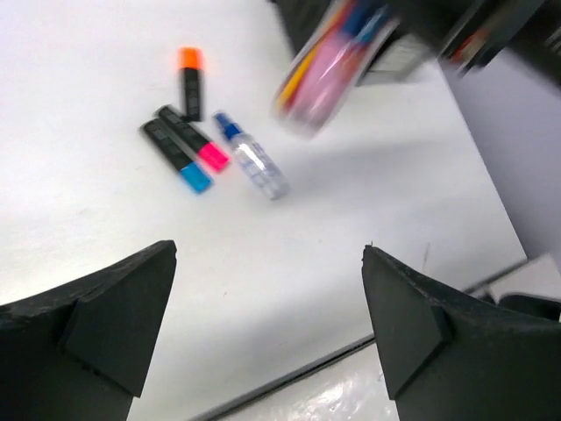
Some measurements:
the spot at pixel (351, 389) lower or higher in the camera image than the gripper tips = lower
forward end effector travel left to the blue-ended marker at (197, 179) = 8.2 inches
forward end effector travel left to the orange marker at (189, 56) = 14.4 inches
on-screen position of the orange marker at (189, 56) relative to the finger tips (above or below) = above
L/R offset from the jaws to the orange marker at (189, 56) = left: 4.6 inches
